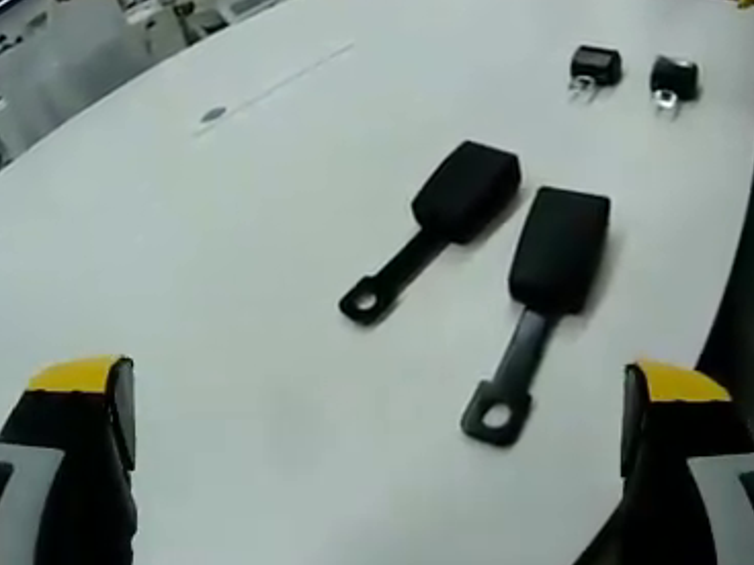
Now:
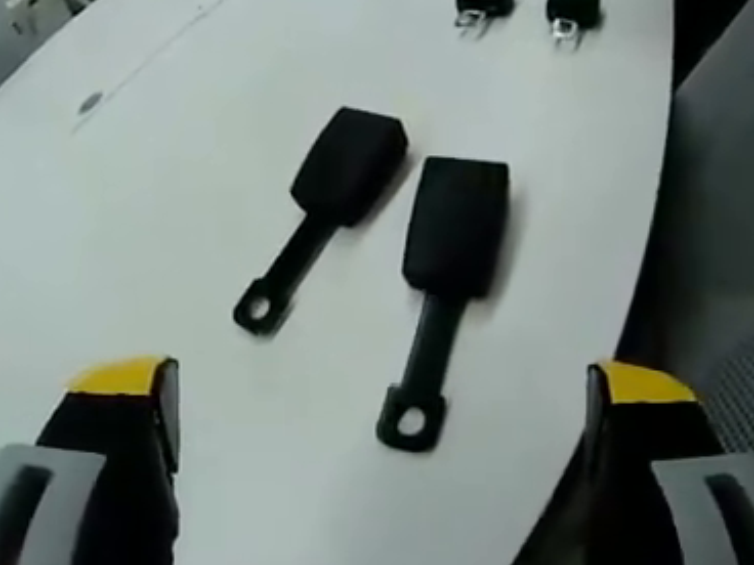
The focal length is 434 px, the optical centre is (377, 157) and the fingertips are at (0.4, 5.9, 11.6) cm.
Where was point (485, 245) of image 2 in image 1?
[584, 267]
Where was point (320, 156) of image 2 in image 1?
[441, 179]
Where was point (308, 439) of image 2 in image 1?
[395, 422]
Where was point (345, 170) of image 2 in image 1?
[462, 193]
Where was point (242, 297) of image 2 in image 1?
[350, 291]
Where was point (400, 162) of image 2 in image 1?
[513, 194]
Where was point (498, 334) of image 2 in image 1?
[588, 348]
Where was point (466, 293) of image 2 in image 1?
[561, 310]
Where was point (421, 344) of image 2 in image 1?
[514, 349]
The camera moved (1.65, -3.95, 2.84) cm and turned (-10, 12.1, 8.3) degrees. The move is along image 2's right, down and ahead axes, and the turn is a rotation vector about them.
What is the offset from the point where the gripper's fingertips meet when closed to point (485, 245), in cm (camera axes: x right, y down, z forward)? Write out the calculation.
In image 1: (584, 267)
Lens distortion: significant, but it mostly cancels in the depth
Without the rotation = (584, 267) rotated by (10, -12.1, -8.3) degrees = (484, 162)
Shift in y = 162 - 245 = -83 px
Pixels from centre = 162 - 157 = 5 px
Depth = (focal length * move down - pixels from centre * move ahead) / shift = (434 * (-3.95) - 5 * 2.84) / (-83) = (-1714.3 - 14.2) / (-83) = -1728.5 / (-83) = 20.8 cm
Right of the camera: about 5.3 cm
Down from the camera: about 4.4 cm
Offset = (right, down, depth) - fingertips = (5.3, 4.4, 20.8) - (0.4, 5.9, 11.6) = (4.9, -1.5, 9.2) cm
Between the fingers? no
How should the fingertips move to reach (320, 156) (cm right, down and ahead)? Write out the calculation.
In image 1: (441, 179)
Lens distortion: small
Without the rotation = (441, 179) rotated by (10, -12.1, -8.3) degrees = (346, 100)
Shift in y = 100 - 156 = -56 px
Pixels from centre = 100 - 157 = -57 px
Depth = (focal length * move down - pixels from centre * move ahead) / shift = (434 * (-3.95) - (-57) * 2.84) / (-56) = (-1714.3 - (-161.88)) / (-56) = -1552.42 / (-56) = 27.7 cm
Right of the camera = (x - centre x) * depth / focal length = (320 - 377) * 27.7 / 434 = -3.6 cm
Down from the camera = (y - centre y) * depth / focal length = (156 - 157) * 27.7 / 434 = -0.1 cm
Offset = (right, down, depth) - fingertips = (-3.6, -0.1, 27.7) - (0.4, 5.9, 11.6) = (-4.0, -6.0, 16.1) cm
Between the fingers? no
